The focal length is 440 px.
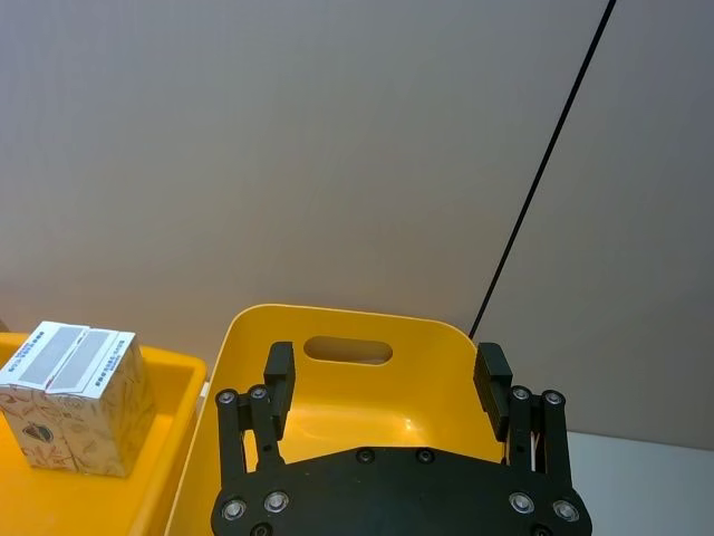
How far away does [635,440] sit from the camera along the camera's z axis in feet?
1.55

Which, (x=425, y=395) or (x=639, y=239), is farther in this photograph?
(x=425, y=395)

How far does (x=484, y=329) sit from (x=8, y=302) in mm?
430

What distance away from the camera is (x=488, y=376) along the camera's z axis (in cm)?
15.4

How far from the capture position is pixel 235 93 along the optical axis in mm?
282

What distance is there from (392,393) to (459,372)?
3.10 inches

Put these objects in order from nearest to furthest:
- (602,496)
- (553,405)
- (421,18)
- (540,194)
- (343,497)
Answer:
1. (343,497)
2. (553,405)
3. (421,18)
4. (540,194)
5. (602,496)

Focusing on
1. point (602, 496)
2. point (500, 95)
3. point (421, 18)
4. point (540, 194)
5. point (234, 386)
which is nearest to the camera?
point (421, 18)

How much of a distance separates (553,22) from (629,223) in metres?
0.16

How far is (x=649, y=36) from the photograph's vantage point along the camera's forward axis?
0.834ft

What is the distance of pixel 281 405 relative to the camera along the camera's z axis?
14.6cm

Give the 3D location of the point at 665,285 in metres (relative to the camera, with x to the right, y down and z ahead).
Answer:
(0.251, 0.014, 0.355)

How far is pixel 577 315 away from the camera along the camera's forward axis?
378 millimetres

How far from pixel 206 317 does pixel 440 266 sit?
0.21 m

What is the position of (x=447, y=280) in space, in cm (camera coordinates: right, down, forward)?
(7.4, 1.1, 36.4)

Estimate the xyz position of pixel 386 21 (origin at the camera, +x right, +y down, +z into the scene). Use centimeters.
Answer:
(1.6, -14.4, 25.5)

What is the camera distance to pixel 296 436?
40.1cm

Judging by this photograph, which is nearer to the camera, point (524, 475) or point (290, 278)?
point (524, 475)

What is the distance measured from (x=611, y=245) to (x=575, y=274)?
0.114 ft

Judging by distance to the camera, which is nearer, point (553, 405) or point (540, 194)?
point (553, 405)

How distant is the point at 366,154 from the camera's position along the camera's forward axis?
30.3 centimetres

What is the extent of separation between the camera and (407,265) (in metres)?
0.36

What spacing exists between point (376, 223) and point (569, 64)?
16.2cm
